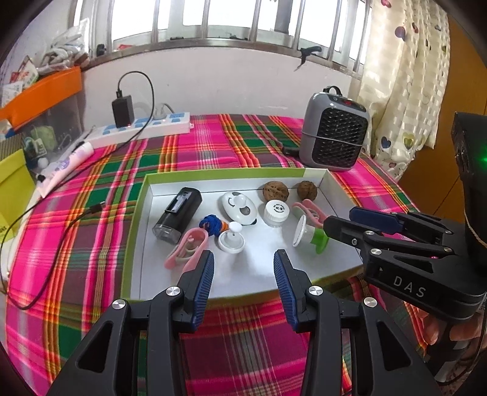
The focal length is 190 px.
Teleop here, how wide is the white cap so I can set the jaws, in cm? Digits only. 2.6
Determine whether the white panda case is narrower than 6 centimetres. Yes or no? Yes.
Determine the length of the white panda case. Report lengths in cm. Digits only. 4.4
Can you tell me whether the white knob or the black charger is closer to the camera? white knob
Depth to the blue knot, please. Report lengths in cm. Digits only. 17.4
